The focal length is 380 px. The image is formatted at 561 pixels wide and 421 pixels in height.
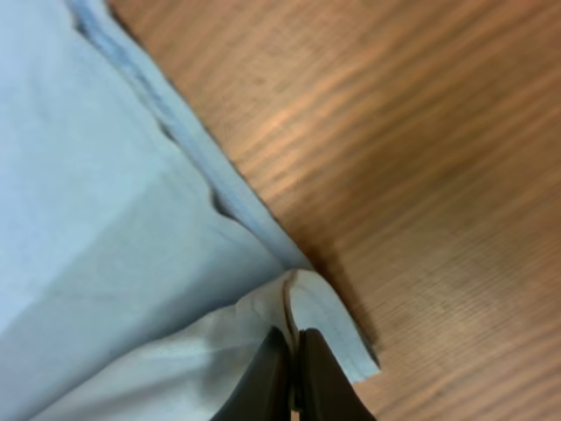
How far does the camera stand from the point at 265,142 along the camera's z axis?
0.18m

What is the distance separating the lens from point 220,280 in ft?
0.65

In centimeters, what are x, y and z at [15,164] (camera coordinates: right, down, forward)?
(-14.1, -2.5, 20.5)

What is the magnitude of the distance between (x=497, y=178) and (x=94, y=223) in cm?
20.4

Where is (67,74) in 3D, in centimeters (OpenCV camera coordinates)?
(-10.5, -6.7, 18.9)

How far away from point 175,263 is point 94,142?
75 mm

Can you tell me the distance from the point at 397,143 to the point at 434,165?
0.02 metres

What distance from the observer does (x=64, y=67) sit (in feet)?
0.62

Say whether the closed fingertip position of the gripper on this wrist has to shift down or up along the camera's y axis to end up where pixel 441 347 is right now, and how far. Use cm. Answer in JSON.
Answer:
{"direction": "down", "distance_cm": 3.8}

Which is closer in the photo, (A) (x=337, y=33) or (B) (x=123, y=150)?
(A) (x=337, y=33)

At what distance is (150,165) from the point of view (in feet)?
0.64

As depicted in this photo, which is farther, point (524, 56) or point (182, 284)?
point (182, 284)

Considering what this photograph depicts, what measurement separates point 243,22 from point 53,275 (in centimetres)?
16.7

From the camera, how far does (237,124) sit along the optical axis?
0.600 feet

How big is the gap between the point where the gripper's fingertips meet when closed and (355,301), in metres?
0.11

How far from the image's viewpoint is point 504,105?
164mm

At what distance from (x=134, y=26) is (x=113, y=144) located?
57mm

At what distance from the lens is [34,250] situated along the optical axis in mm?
215

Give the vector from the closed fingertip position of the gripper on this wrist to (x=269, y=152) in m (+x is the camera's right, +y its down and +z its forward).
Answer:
(-0.008, -0.062, 0.089)

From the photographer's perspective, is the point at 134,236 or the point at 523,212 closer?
the point at 523,212

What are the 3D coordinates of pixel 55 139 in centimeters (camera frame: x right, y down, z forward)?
(-11.6, -3.7, 19.8)

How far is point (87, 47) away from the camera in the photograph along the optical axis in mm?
184

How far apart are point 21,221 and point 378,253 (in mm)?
194

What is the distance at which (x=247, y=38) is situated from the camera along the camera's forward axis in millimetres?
173

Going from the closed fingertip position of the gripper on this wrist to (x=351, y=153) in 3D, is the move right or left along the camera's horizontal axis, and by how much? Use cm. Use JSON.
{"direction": "right", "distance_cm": 3.1}
